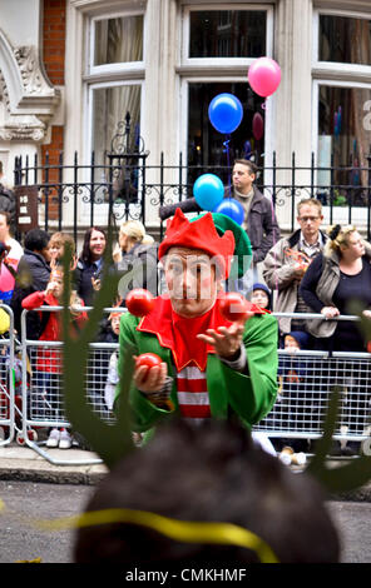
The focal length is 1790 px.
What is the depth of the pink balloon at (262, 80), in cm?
1429.7
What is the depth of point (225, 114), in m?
13.160
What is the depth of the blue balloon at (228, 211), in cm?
1285.8
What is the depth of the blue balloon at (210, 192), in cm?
1236.3
